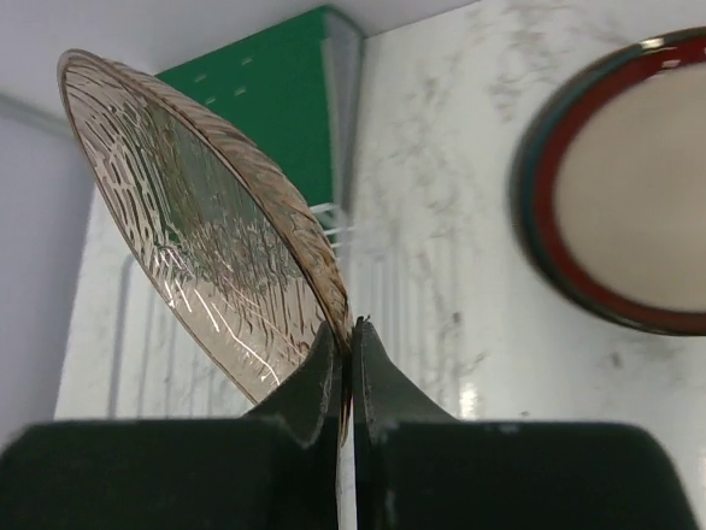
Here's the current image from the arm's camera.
Prompt: What's the depth to the maroon-rimmed plate near (659, 199)? (Unit: mm) Reply in plain English.
Response: Looks like 317 millimeters.

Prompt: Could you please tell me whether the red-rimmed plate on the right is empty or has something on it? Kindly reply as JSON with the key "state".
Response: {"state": "empty"}

Prompt: I'd like to know the distance between the flat green board near (275, 84) and the maroon-rimmed plate near (659, 199). (Unit: mm) Reply in plain English.
Response: approx 390 millimeters

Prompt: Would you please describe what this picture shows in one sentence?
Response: A dark two-fingered gripper holds a clear, ridged, dish-like object above a pale marbled surface, with a wire rack, a green item and a red-rimmed plate nearby.

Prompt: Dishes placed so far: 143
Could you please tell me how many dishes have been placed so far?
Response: So far, 143 dishes have been placed.

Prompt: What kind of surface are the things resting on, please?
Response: A white, marble-patterned surface

